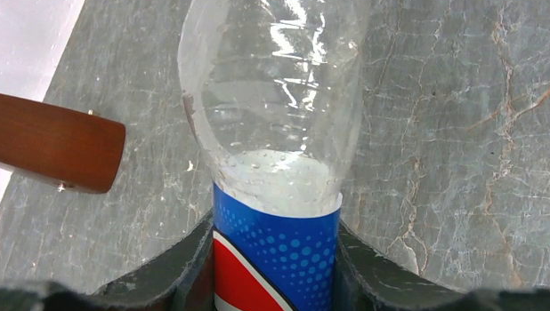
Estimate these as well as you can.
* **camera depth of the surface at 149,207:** 15.8 inches
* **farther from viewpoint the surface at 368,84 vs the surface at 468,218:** the surface at 368,84
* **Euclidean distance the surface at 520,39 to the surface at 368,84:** 4.1 inches
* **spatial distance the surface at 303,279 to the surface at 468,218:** 7.5 inches
